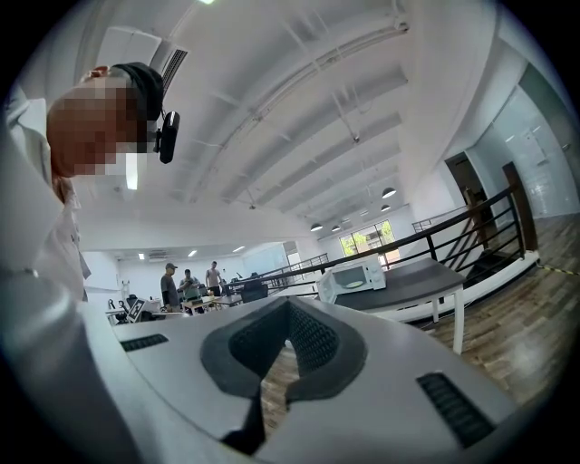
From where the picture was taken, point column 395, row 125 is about 2.7 m away.
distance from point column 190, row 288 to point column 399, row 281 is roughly 4.9 m
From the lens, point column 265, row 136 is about 2.7 m away.
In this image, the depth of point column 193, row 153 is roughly 2.3 m.
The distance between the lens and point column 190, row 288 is 3.6 m.
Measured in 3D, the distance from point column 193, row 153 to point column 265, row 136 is 1.6 m.
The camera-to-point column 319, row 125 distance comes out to 2.5 m.
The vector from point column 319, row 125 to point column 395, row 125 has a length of 2.4 m.
